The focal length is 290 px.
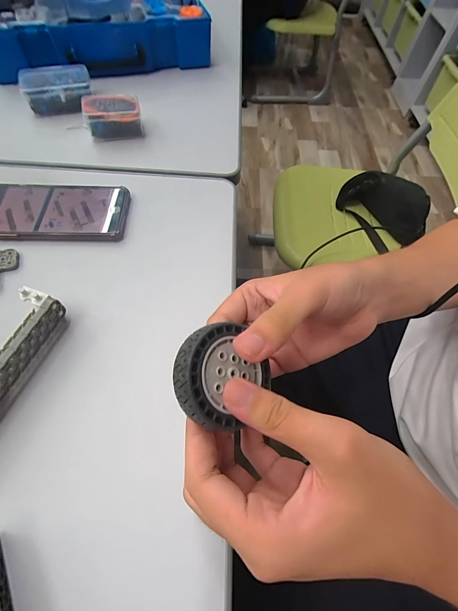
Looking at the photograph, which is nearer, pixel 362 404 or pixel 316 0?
pixel 362 404

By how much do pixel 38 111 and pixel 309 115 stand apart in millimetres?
1482

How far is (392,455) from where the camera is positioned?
5.40 inches

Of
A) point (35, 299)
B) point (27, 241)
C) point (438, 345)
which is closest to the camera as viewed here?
point (35, 299)

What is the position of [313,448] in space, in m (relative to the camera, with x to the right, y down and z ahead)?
(0.040, 0.069, 0.137)

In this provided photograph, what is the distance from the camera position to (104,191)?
0.336 metres

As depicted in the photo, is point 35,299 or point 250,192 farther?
point 250,192

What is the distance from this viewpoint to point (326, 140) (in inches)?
56.58

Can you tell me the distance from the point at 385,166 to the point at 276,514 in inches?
61.17

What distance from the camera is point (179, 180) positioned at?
0.377 meters

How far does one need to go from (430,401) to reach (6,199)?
20.61 inches

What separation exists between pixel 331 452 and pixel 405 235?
68.9cm

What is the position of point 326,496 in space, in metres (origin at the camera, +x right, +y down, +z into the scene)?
(0.046, 0.090, 0.135)

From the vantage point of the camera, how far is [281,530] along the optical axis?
0.417ft

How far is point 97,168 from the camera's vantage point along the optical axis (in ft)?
1.209

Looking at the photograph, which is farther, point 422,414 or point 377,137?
point 377,137

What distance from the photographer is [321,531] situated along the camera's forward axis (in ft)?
0.413

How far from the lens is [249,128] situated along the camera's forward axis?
4.818ft

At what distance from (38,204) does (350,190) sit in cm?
70.6

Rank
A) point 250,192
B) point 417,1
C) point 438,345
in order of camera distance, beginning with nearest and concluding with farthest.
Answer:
point 438,345 < point 250,192 < point 417,1

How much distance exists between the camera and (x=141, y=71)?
0.488 m

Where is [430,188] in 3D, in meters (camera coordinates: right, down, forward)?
(0.912, -0.531, 1.291)

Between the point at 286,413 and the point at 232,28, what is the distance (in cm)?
105.7
